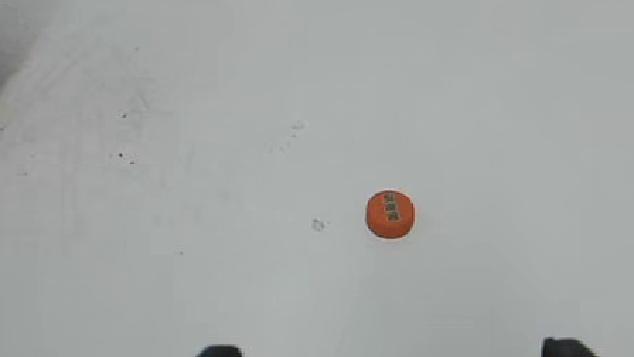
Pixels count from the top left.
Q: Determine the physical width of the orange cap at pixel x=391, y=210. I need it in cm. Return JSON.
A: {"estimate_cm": 2.8}
